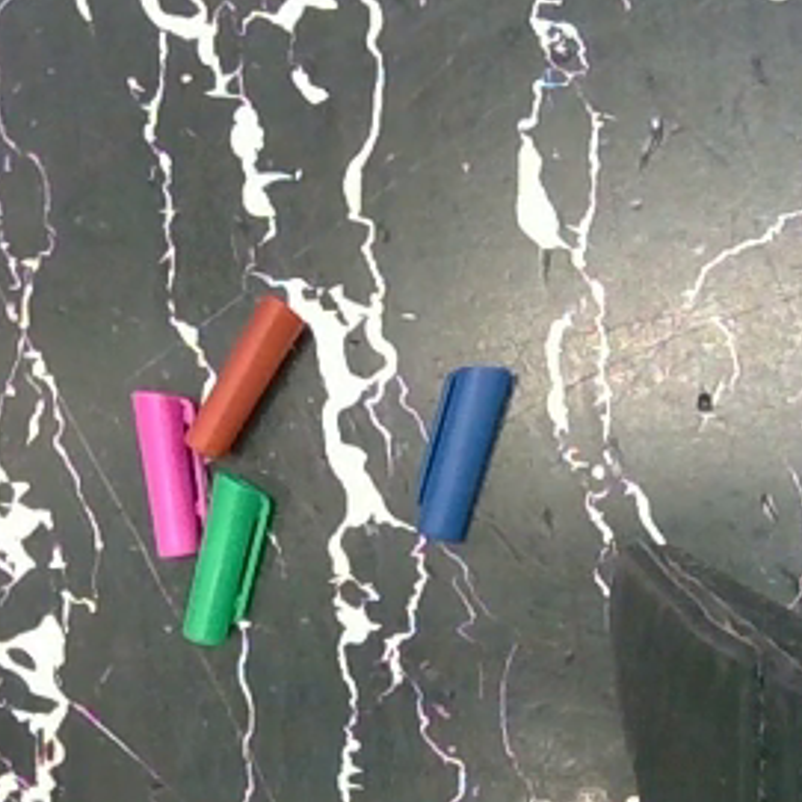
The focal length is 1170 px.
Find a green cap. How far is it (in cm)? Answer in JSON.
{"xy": [238, 507], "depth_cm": 28.1}
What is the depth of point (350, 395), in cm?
28.4
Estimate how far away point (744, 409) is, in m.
0.26
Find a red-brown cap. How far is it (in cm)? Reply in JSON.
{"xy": [255, 359], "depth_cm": 27.8}
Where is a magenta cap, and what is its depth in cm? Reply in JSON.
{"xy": [179, 472], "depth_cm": 28.7}
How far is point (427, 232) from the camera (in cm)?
27.8
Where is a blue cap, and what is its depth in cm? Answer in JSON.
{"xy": [474, 398], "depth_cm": 26.4}
